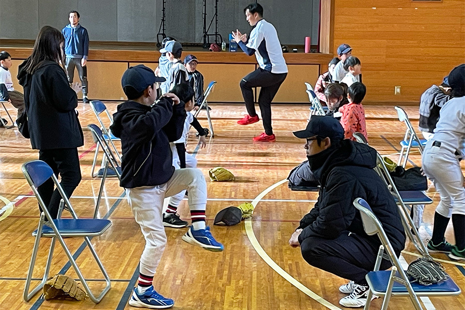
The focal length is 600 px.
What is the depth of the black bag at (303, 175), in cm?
478.9
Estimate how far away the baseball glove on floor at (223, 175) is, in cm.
671.5
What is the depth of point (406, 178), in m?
4.56
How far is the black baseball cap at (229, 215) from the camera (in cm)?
516.8
